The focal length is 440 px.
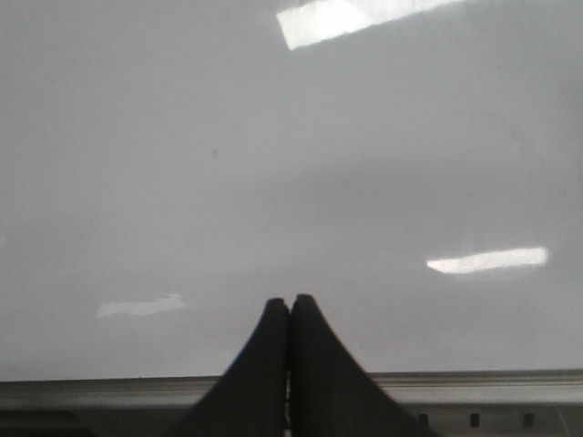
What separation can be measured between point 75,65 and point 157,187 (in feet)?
0.359

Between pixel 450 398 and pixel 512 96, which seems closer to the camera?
pixel 512 96

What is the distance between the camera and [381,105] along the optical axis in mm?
269

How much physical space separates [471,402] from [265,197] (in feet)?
0.577

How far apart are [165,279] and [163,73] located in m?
0.140

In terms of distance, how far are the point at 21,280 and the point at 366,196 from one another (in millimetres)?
262

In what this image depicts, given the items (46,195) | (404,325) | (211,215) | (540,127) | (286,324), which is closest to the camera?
(286,324)

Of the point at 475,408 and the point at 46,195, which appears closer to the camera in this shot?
the point at 475,408

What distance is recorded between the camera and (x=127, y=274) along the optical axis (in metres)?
0.310

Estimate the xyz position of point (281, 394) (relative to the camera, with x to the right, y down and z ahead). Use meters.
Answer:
(-0.002, 0.030, 0.072)

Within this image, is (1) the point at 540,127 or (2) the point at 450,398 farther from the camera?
(2) the point at 450,398

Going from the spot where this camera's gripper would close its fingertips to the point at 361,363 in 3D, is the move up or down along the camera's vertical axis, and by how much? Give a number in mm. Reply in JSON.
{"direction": "down", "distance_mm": 63}

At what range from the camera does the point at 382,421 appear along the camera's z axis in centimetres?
6.3

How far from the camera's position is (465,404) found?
269mm

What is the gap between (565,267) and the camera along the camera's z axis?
252 millimetres

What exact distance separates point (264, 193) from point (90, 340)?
16.3cm

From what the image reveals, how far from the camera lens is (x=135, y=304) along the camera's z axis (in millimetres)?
308

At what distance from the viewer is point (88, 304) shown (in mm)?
317

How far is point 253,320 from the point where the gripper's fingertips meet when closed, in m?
0.178

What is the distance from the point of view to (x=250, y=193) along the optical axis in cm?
29.0

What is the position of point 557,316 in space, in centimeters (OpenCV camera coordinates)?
(14.7, 6.0, 25.2)

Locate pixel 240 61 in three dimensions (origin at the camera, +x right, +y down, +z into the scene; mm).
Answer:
(-36, -96, 292)

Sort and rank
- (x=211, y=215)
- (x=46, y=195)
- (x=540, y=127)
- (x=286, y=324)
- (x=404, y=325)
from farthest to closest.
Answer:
1. (x=46, y=195)
2. (x=211, y=215)
3. (x=404, y=325)
4. (x=540, y=127)
5. (x=286, y=324)

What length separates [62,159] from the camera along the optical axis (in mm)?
327

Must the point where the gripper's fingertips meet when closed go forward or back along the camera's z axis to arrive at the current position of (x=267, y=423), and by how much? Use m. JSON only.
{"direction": "back", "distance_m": 0.054}

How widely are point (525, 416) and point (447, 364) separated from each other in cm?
6.2

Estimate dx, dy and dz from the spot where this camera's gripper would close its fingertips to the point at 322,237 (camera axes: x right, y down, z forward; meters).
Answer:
(0.016, -0.014, 0.163)
